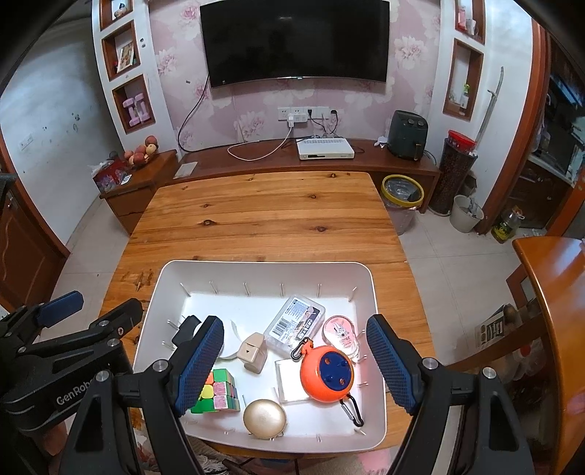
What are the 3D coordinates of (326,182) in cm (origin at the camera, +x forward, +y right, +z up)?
(56.9, 8.0, 19.9)

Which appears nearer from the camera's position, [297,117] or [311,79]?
[311,79]

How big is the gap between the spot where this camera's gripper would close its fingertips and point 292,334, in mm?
181

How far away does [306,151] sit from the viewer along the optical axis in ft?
3.848

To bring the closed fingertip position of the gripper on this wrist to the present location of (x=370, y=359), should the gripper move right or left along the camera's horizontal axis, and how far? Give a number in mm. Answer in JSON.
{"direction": "right", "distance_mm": 94}

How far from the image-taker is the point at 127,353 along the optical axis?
29.8 centimetres

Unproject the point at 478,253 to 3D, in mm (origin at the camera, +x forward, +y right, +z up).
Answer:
(1207, 1289, 37)

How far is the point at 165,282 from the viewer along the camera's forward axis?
1.014 feet

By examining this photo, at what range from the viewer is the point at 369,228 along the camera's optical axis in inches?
18.24

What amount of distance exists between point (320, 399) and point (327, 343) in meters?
0.090

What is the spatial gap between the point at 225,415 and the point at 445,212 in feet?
5.780

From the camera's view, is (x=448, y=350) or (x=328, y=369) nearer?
(x=328, y=369)

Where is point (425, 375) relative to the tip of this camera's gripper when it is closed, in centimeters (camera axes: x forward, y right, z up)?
(-6.4, 4.7, -0.7)

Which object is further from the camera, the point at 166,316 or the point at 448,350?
the point at 448,350

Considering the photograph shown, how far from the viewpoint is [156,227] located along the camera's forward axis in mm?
489

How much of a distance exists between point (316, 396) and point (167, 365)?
0.720ft

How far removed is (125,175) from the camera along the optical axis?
3.467ft

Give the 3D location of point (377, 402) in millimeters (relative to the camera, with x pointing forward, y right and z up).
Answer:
(209, 94, -166)

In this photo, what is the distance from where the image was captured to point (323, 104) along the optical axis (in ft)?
3.913

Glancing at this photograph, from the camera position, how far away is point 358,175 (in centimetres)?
59.1

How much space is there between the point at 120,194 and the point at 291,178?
3.838 ft

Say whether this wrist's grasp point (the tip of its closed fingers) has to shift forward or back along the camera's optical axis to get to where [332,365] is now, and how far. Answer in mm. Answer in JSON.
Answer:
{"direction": "forward", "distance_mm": 127}

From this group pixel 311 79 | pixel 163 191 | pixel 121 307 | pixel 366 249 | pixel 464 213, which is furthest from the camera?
pixel 464 213

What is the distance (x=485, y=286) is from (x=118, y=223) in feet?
9.297

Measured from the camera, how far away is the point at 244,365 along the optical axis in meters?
0.292

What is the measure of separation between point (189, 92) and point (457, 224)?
2035 mm

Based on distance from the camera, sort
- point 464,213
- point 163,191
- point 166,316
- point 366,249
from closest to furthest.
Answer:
point 166,316, point 366,249, point 163,191, point 464,213
